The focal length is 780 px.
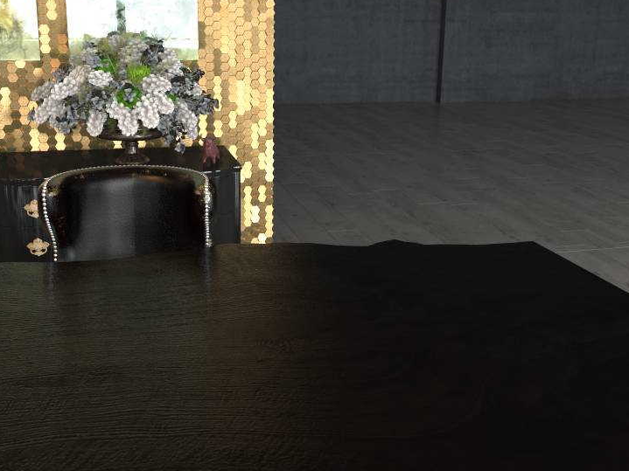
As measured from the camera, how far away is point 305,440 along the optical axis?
126cm

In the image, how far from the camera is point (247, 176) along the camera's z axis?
4.75 m

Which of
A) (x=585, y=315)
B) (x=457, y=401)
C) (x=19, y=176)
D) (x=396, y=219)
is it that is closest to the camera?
(x=457, y=401)

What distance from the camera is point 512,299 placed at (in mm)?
1856

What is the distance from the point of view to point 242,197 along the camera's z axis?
4794mm

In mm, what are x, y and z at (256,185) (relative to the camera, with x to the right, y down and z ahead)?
(-357, -309, 4793)

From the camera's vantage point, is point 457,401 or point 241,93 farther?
point 241,93

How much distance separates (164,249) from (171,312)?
2.09 feet

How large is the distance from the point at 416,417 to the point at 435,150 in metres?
7.24

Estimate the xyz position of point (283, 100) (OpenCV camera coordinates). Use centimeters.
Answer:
(-47, -203, 1160)

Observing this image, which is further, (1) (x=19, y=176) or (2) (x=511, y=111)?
(2) (x=511, y=111)

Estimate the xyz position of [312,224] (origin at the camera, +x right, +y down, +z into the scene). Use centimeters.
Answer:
(-1, -8, 564)

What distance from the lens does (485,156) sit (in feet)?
26.6

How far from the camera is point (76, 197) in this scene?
2.25m

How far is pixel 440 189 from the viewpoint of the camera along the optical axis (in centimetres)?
672

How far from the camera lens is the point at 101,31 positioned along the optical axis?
13.9 feet

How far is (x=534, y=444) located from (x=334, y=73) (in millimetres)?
10807

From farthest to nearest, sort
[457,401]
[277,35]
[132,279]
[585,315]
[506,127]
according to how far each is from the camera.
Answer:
[277,35] → [506,127] → [132,279] → [585,315] → [457,401]

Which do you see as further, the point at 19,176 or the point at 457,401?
the point at 19,176

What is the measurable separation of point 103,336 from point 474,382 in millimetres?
753

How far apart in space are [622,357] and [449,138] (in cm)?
773

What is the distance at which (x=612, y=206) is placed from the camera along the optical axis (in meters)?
6.28

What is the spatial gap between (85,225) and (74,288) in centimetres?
46
